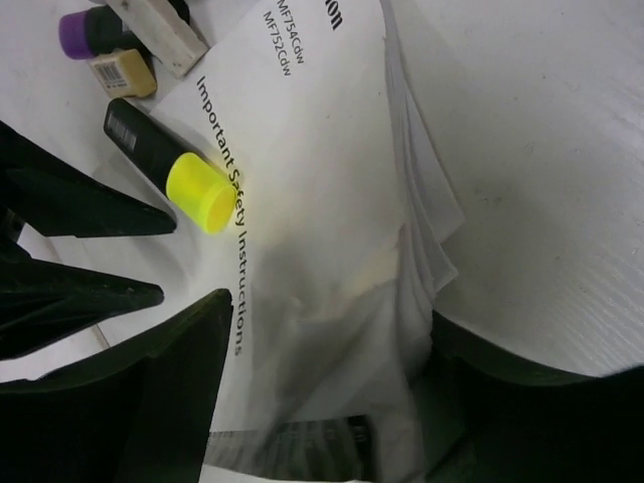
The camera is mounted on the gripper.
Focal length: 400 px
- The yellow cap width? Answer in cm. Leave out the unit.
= 2.5
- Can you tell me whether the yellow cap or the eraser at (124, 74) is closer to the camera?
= yellow cap
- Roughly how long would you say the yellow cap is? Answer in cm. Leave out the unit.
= 3.7
